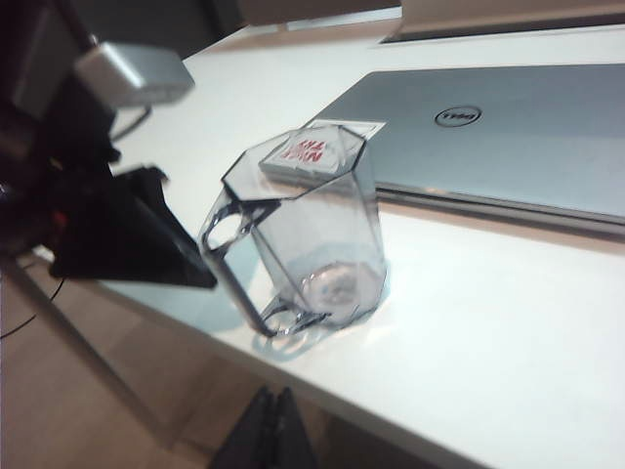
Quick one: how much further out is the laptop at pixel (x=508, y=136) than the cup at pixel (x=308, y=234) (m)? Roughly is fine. 0.13 metres
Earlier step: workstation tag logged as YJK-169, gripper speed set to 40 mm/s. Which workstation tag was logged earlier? The workstation tag logged was YJK-169.
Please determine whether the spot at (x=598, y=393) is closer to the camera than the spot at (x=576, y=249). yes
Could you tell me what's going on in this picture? A black robot gripper is next to a clear, faceted mug near the edge of a white table, with a closed grey Dell computer and another flat grey device behind it.
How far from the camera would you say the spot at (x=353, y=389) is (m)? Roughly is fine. 0.23 metres
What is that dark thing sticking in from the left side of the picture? It is a black gripper finger, part of the robot's gripper.
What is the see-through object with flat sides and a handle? It is a clear plastic or glass mug.
